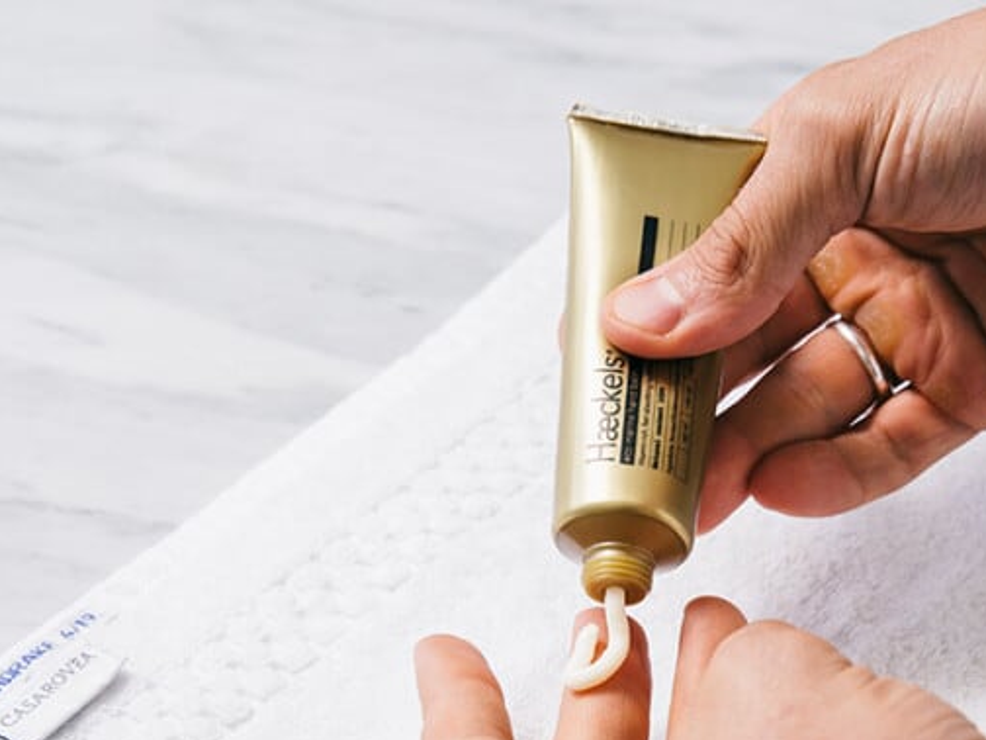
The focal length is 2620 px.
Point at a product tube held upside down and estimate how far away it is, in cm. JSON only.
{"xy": [613, 386], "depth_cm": 55.2}
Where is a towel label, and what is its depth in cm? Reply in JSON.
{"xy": [44, 686], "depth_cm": 56.5}
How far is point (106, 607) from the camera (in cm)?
58.3
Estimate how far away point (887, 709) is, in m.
0.492
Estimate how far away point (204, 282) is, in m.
0.673
